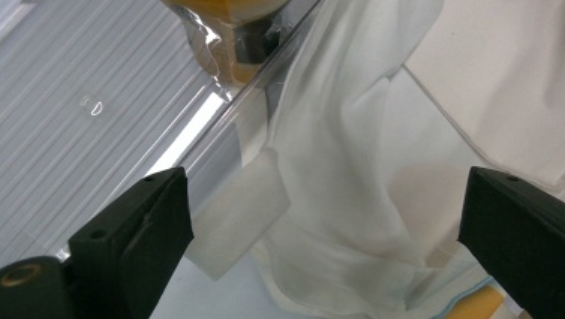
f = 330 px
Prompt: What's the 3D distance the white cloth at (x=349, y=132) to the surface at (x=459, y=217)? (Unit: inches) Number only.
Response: 5

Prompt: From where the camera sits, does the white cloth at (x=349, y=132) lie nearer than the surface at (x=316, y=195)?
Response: yes

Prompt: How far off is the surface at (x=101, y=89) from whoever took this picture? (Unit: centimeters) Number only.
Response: 21

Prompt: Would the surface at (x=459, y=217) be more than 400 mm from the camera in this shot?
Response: no

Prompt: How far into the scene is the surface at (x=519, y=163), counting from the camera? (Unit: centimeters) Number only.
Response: 22

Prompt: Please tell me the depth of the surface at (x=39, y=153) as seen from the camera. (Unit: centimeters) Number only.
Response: 21

